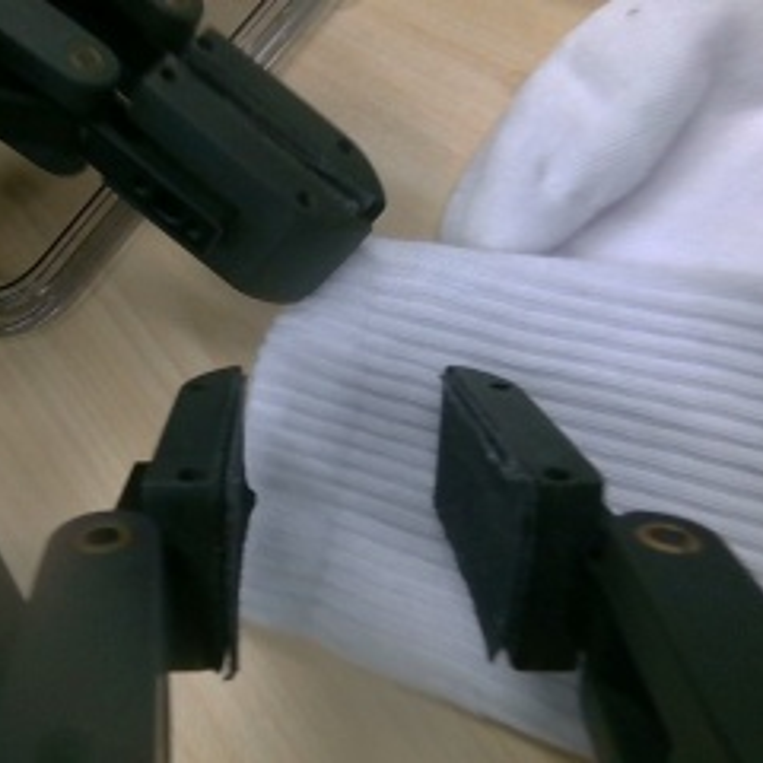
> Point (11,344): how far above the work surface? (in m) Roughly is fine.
Its height is 0.00 m.
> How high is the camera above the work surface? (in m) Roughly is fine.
It's 0.12 m up.
